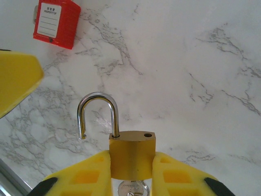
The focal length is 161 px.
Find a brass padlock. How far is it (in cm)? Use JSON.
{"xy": [131, 144], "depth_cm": 8.0}
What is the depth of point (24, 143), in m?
0.219
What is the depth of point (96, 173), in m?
0.071
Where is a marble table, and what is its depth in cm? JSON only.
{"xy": [196, 61], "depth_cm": 13.1}
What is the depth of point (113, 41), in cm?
15.7
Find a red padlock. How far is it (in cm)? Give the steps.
Position in the image: (55, 22)
Edges: (35, 17), (76, 26)
Size in the image = sqrt((76 - 35)^2 + (26 - 17)^2) = 42 px
Actual size: about 4.2 cm
Distance from the camera = focal length * actual size / size in the image = 161 * 4.2 / 42 = 16.1 cm
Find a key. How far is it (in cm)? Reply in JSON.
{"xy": [132, 190], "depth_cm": 8.7}
